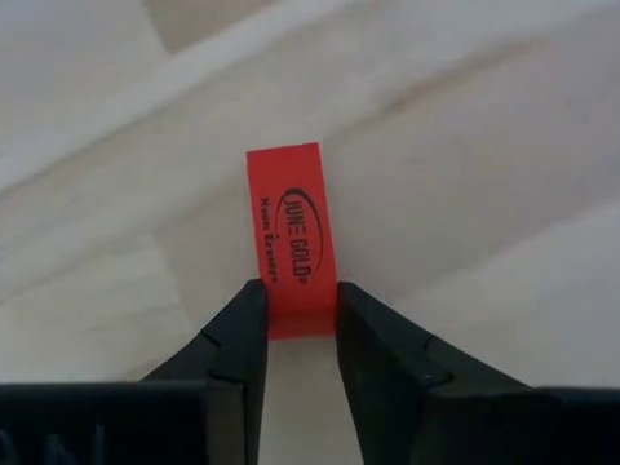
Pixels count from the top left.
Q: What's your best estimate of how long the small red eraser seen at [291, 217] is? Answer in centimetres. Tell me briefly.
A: close to 4.7 cm
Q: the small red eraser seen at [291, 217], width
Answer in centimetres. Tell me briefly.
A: roughly 1.9 cm
